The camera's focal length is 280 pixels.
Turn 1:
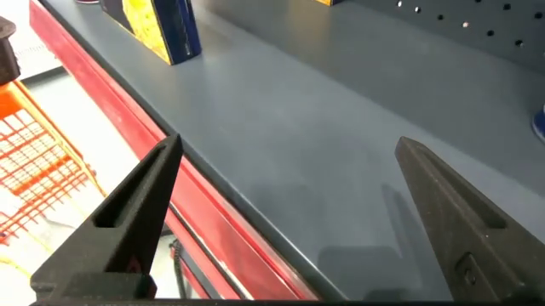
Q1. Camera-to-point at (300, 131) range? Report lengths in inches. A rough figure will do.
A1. 8

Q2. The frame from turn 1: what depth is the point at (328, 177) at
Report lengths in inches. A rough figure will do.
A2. 7

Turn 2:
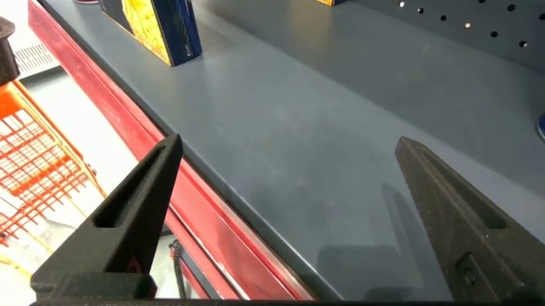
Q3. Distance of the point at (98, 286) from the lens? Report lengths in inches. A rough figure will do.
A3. 2

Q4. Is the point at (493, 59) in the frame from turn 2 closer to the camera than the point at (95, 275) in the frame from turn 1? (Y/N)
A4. N

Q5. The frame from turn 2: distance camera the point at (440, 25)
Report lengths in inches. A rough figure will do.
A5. 13

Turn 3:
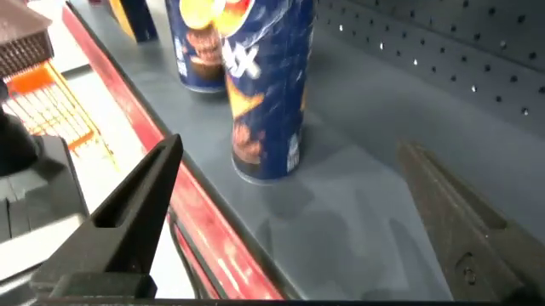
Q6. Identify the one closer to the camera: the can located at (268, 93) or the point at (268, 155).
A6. can located at (268, 93)

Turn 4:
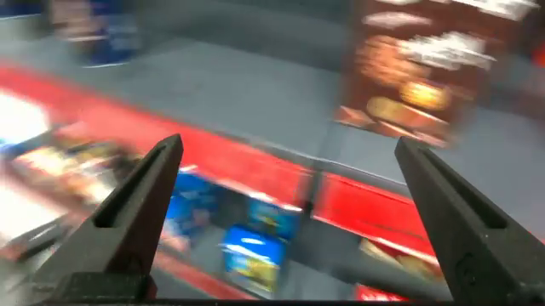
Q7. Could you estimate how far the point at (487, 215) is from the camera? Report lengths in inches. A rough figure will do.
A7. 3

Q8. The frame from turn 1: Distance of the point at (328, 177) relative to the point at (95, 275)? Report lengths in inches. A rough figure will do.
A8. 6

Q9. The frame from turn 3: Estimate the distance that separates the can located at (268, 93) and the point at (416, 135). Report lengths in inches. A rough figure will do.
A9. 7

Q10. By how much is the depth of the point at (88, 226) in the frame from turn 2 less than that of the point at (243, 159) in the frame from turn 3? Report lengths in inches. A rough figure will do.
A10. 7

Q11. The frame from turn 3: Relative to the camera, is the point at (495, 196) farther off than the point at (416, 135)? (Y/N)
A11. N

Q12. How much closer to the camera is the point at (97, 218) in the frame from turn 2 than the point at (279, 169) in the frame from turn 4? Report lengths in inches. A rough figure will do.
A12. 6

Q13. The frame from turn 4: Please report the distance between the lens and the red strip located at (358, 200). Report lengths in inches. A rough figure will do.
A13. 8

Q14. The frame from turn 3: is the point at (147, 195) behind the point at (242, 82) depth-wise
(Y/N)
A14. N

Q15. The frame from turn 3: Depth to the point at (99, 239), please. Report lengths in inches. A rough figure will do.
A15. 3

